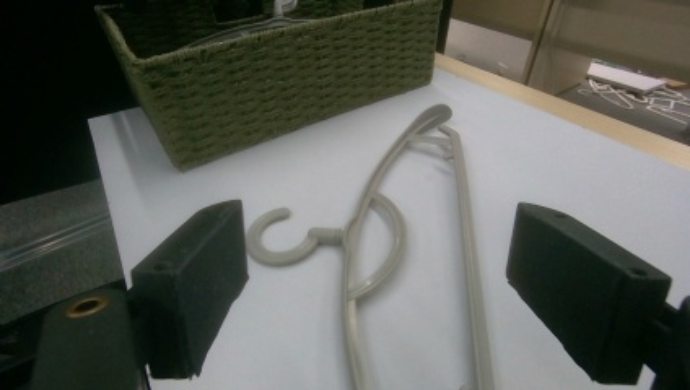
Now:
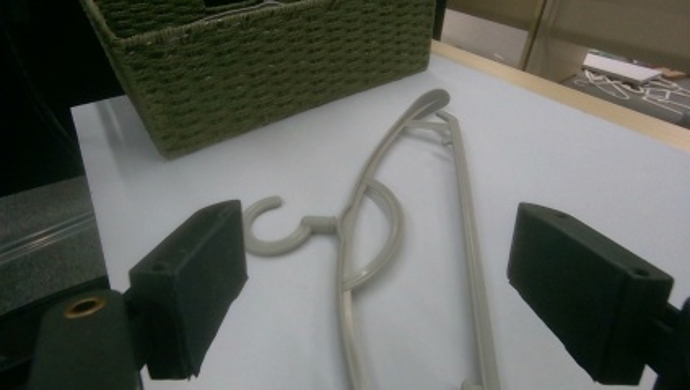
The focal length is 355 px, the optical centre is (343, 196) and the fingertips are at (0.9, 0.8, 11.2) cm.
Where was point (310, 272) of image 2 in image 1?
[316, 281]
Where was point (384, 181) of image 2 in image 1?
[388, 194]
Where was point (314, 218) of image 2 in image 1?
[321, 230]
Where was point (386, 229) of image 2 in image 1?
[389, 241]
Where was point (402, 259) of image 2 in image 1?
[404, 269]
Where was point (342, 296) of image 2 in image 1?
[347, 305]
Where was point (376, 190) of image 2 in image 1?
[380, 204]
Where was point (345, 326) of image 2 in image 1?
[350, 333]
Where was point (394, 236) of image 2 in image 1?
[397, 248]
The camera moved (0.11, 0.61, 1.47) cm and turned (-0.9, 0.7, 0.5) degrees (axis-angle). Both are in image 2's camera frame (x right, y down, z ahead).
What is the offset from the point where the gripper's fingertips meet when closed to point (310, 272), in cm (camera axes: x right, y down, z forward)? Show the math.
In image 1: (316, 281)
Lens distortion: small
With the camera's turn undone = (316, 281) rotated by (0.9, -0.7, -0.5) degrees = (312, 275)
Disparity in y = 275 − 272 = 3 px, too small to triangulate
Depth by eye ≈ 25.3 cm
Right of the camera = (x − centre x) × depth ÷ focal length = (310 − 343) × 25.3 ÷ 355 = -2.4 cm
Down from the camera = (y − centre y) × depth ÷ focal length = (272 − 196) × 25.3 ÷ 355 = 5.4 cm
From the fingertips = (right, down, depth) − fingertips = (-2.4, 5.4, 25.3) − (0.9, 0.8, 11.2) = (-3.3, 4.6, 14.1) cm
Would closing now pinch that exact spot? no
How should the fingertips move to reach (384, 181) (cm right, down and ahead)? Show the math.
In image 1: (388, 194)
Lens distortion: small
With the camera's turn undone = (388, 194) rotated by (0.9, -0.7, -0.5) degrees = (384, 188)
Disparity in y = 188 − 181 = 7 px, too small to triangulate
Depth by eye ≈ 32.7 cm
Right of the camera = (x − centre x) × depth ÷ focal length = (384 − 343) × 32.7 ÷ 355 = 3.8 cm
Down from the camera = (y − centre y) × depth ÷ focal length = (181 − 196) × 32.7 ÷ 355 = -1.4 cm
From the fingertips = (right, down, depth) − fingertips = (3.8, -1.4, 32.7) − (0.9, 0.8, 11.2) = (2.9, -2.2, 21.5) cm
Would closing now pinch that exact spot? no
